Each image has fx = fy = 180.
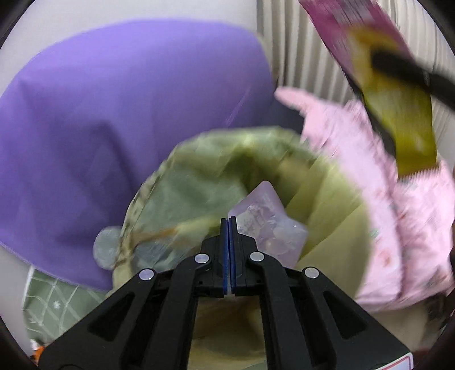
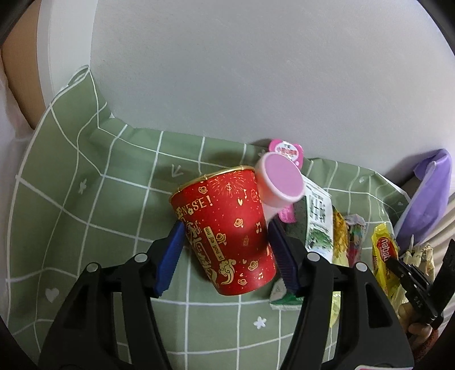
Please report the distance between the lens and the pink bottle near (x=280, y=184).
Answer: ~0.134 m
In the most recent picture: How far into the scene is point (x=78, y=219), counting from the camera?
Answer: ~0.113 m
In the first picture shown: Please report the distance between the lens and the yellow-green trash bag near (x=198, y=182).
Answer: ~0.162 m
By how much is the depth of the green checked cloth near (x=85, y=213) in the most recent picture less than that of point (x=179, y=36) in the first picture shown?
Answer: 0.117 m
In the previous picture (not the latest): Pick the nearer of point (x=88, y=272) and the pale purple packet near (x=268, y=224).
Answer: The pale purple packet near (x=268, y=224)
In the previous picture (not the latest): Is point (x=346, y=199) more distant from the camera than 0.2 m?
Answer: No
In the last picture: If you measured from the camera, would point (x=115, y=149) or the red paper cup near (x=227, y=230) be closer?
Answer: The red paper cup near (x=227, y=230)
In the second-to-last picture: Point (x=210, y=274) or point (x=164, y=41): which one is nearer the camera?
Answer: Point (x=210, y=274)
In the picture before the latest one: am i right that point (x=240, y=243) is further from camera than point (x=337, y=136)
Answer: No
